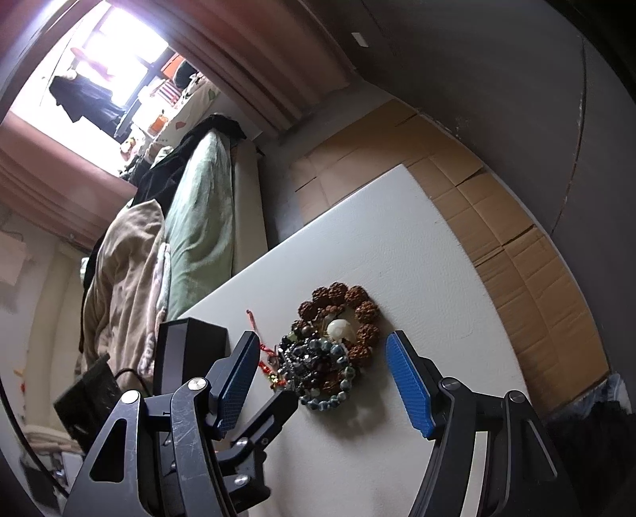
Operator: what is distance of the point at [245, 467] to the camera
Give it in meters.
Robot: 0.101
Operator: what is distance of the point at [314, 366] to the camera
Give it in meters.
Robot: 0.185
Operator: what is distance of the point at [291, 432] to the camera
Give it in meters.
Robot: 0.197
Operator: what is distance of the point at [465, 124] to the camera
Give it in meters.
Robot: 0.566
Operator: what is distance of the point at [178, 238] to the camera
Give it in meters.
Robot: 0.575
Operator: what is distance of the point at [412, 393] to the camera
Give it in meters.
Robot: 0.080
